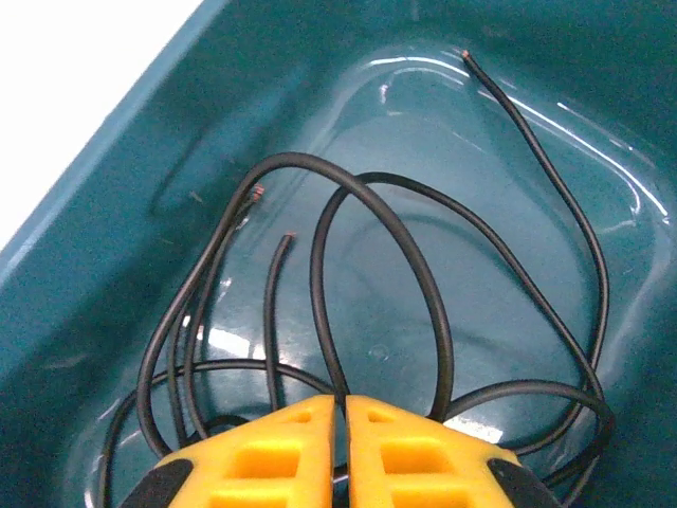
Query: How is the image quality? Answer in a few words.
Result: Grainy, with an overexposed top-left corner.
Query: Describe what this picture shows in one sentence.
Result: A gripper with yellow-orange fingers is over a teal bin holding several loose black cables, some with bare copper showing at their cut ends.
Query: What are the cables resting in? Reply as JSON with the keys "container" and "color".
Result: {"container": "bin", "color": "teal"}
Query: From the camera, how far is the spot at column 129, row 218? Roughly is fine.
Result: 106 millimeters.
Query: What's the camera depth reading for the teal bin seen at column 128, row 159? Roughly is fine.
Result: 95 millimeters.
Query: How far is the teal bin seen at column 128, row 159 away from the spot at column 646, row 357? Roughly is fine.
Result: 161 millimeters.
